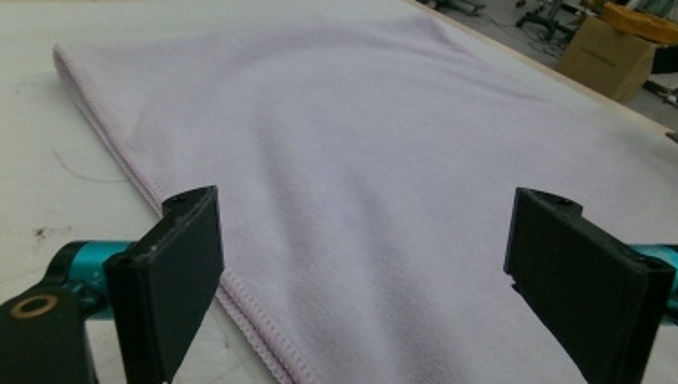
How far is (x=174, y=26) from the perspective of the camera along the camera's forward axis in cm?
32.0

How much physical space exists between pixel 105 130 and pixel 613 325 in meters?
0.223

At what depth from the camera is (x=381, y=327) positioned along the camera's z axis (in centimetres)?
15.5

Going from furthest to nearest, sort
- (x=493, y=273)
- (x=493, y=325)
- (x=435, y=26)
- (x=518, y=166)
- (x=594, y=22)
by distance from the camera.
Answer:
(x=594, y=22) > (x=435, y=26) > (x=518, y=166) > (x=493, y=273) > (x=493, y=325)

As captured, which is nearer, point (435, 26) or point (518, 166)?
point (518, 166)

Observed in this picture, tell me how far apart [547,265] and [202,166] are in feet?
0.542

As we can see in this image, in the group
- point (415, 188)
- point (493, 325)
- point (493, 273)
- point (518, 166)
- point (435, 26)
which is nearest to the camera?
point (493, 325)

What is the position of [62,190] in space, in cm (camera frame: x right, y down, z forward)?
(-12.2, -0.1, 16.7)

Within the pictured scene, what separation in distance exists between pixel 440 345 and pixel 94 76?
9.49 inches

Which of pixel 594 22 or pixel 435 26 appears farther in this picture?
pixel 594 22

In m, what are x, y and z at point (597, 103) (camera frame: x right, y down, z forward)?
(0.276, -0.095, 0.424)

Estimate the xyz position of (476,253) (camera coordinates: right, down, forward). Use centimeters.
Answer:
(7.0, 3.1, 20.1)

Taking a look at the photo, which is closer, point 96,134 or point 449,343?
point 449,343

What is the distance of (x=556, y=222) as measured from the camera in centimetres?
8.2

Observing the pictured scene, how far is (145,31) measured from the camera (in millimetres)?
300

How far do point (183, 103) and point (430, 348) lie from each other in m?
0.195

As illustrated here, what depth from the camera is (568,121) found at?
36.8cm

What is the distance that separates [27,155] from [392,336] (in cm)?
18.4

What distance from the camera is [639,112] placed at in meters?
2.347

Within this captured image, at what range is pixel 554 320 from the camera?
82 mm

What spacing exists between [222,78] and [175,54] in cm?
4.5

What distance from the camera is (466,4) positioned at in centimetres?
325.7

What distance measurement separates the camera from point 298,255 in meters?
0.172
